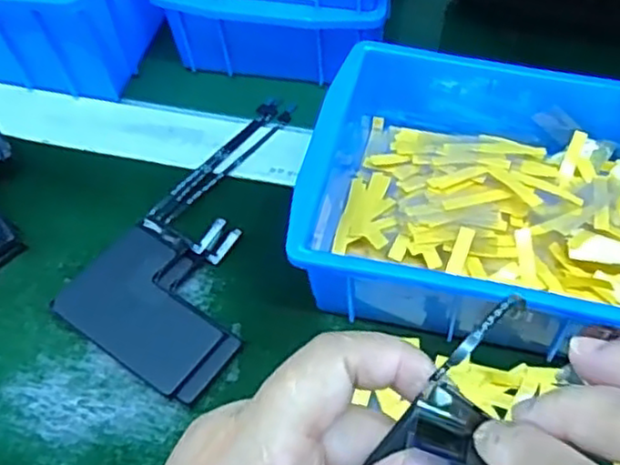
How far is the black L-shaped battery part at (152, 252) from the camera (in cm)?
34.7
